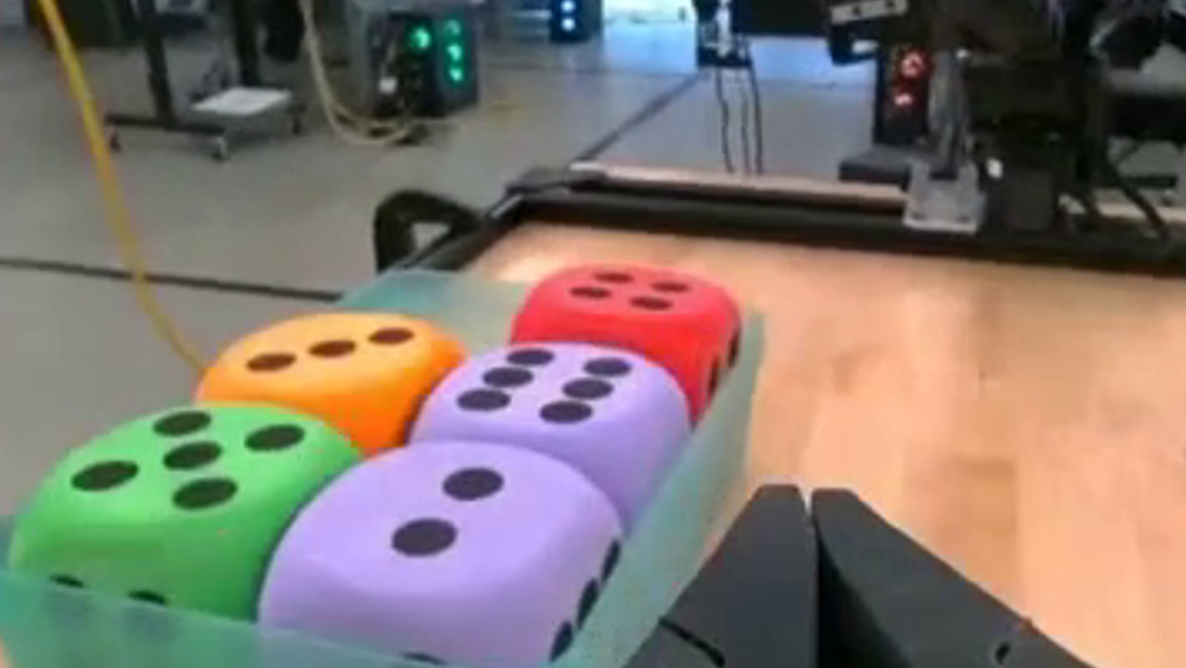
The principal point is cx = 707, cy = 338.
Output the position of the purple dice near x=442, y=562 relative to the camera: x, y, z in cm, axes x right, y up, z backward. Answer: (-6.6, -5.6, -27.2)
